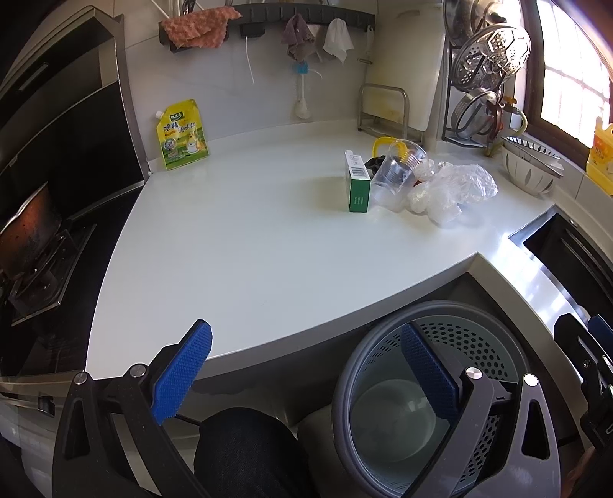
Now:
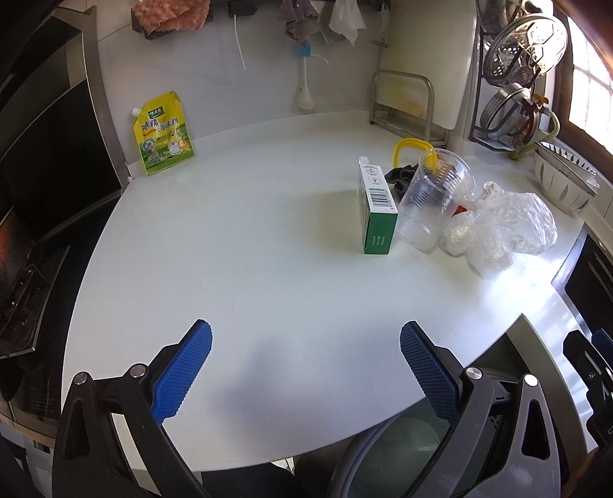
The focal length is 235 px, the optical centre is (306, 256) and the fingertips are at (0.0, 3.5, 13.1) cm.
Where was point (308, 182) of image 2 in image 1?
[307, 172]
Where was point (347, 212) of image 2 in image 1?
[336, 189]
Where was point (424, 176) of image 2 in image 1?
[393, 159]
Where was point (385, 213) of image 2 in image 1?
[362, 180]
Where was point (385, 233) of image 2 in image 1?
[363, 195]
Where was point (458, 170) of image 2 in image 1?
[417, 154]
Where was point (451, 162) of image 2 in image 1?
[411, 149]
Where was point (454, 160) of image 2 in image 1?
[413, 147]
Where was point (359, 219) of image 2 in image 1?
[346, 192]
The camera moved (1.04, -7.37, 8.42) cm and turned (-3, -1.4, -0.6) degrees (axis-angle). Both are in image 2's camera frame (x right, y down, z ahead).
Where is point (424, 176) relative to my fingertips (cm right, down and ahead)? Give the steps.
In image 1: (393, 159)
Lens distortion: too large to triangulate
Depth ≈ 21.4 cm
Right of the camera ≈ 12.4 cm
Down from the camera ≈ -8.4 cm
From the fingertips = (right, down, depth) − fingertips = (12.4, -8.4, 21.4) − (0.0, 3.5, 13.1) = (12.4, -11.9, 8.3) cm
Would the fingertips close on that exact spot? no
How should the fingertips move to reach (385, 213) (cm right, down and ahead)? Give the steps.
In image 1: (362, 180)
Lens distortion: too large to triangulate
Depth ≈ 18.9 cm
Right of the camera ≈ 6.7 cm
Down from the camera ≈ -3.6 cm
From the fingertips = (right, down, depth) − fingertips = (6.7, -3.6, 18.9) − (0.0, 3.5, 13.1) = (6.7, -7.1, 5.8) cm
Would the fingertips close on that exact spot? no
